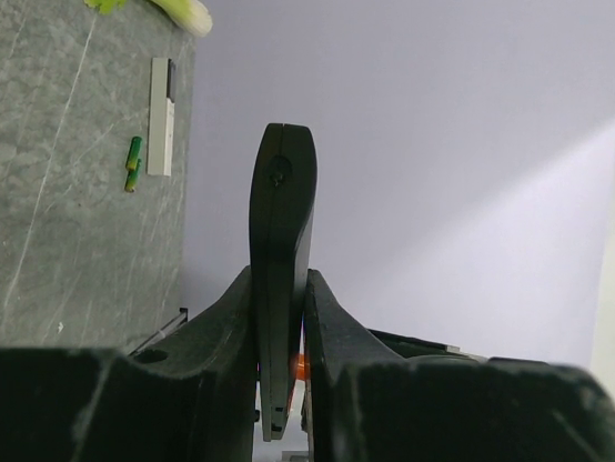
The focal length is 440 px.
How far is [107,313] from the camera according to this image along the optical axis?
46.2 cm

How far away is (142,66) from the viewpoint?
51.7 centimetres

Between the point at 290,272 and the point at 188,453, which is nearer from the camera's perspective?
the point at 188,453

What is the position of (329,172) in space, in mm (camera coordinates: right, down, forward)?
(42, -113, 841)

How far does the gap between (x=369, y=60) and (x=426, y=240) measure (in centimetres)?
37.1

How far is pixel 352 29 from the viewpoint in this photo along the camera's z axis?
33.21 inches

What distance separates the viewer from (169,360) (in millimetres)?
71

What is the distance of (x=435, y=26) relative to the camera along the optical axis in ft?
2.803

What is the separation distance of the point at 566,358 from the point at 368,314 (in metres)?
0.420

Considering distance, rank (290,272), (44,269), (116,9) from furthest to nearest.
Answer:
1. (116,9)
2. (44,269)
3. (290,272)

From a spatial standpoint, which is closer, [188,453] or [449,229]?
[188,453]

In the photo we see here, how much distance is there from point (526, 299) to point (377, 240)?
32.6cm

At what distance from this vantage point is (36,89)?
307mm

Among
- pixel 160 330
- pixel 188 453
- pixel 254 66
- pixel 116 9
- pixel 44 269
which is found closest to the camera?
pixel 188 453

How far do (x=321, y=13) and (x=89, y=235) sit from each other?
25.68 inches

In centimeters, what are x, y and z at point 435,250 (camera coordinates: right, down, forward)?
(25.2, 3.8, 85.7)

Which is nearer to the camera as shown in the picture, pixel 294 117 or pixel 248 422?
pixel 248 422

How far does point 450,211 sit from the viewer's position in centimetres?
85.8

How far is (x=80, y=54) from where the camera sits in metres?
0.366

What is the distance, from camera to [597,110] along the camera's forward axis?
0.878 m

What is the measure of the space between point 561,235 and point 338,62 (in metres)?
0.566

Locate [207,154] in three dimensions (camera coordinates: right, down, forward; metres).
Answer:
(-0.192, -0.145, 0.825)

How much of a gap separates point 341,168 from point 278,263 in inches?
30.30
